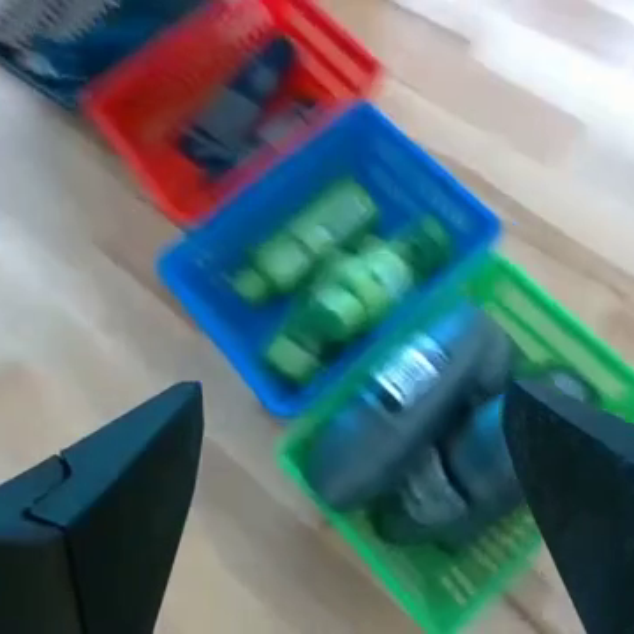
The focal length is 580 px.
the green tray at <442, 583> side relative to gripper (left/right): right
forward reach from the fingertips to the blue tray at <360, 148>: 0.26 metres
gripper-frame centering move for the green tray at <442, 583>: right by 0.05 metres; down by 0.17 metres
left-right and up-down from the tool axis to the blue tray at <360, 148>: right by 0.02 metres; up by 0.03 metres
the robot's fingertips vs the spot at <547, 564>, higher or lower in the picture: higher
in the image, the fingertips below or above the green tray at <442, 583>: above
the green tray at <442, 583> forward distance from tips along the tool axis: 0.13 metres
